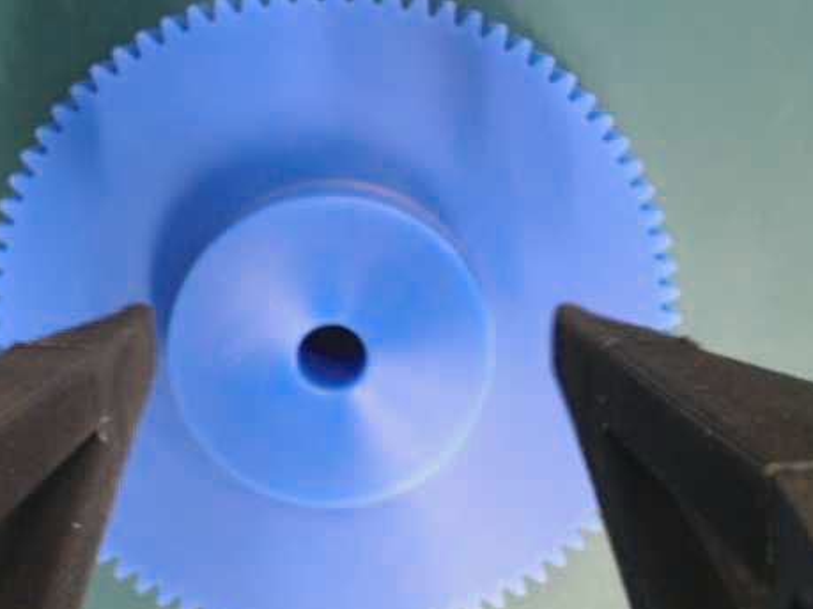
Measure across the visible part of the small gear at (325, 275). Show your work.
Actual size ≈ 12.2 cm
Endpoints: (184, 16), (503, 601)
Size in the image = √((503 − 184)² + (601 − 16)²) = 666 px
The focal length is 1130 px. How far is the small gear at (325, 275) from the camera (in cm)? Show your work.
Depth = focal length × actual size ÷ size in the image = 1130 × 12.2 ÷ 666 = 20.7 cm
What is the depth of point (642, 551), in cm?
13.3
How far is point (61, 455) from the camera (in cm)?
12.8
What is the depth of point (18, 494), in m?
0.115
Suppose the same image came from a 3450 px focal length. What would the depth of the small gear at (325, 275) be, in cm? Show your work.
Depth = focal length × actual size ÷ size in the image = 3450 × 12.2 ÷ 666 = 63.2 cm
